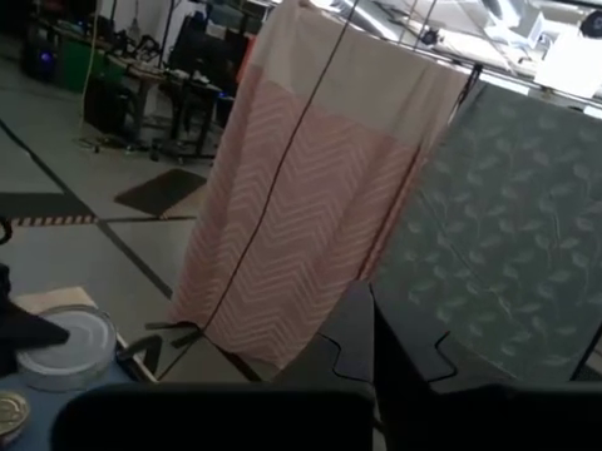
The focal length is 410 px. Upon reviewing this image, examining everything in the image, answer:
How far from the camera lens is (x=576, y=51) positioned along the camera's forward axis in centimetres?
388.3

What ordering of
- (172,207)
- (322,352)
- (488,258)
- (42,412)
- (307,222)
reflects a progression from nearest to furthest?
(322,352) → (42,412) → (488,258) → (307,222) → (172,207)

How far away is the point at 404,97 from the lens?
170.4cm

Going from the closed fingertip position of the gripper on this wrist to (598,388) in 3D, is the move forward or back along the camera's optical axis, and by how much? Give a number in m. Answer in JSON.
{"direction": "back", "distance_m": 0.075}

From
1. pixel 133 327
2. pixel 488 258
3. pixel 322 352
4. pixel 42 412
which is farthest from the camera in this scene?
pixel 133 327

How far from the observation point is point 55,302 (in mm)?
946

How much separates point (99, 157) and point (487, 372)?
4.50 metres

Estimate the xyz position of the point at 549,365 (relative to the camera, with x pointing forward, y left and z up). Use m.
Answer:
(1.536, -0.991, -0.558)

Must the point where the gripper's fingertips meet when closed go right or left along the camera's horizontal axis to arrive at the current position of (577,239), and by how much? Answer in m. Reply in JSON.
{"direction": "right", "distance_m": 1.035}

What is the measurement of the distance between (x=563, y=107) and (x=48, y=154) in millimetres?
3926

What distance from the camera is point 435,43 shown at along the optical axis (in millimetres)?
4720

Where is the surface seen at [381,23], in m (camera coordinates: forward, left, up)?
(4.778, -0.969, 2.418)

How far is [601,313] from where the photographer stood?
4.659 ft

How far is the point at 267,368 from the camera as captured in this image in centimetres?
218.4

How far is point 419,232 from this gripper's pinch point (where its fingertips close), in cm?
176.8

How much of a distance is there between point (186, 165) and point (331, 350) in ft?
15.88

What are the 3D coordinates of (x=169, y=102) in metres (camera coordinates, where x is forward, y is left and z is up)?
(4.952, 1.551, 1.471)

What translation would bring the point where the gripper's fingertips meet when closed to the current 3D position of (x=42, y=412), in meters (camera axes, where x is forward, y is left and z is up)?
(0.594, 0.448, -0.293)

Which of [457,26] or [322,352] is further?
[457,26]

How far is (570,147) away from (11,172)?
366.4 centimetres

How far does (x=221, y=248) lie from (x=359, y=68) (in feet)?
3.55

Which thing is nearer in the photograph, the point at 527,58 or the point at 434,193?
the point at 434,193

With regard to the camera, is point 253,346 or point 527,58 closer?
point 253,346

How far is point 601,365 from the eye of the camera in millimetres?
3557

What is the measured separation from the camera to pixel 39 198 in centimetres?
302.0

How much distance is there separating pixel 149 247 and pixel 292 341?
1.37 m

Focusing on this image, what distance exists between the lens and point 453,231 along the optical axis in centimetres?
172.7
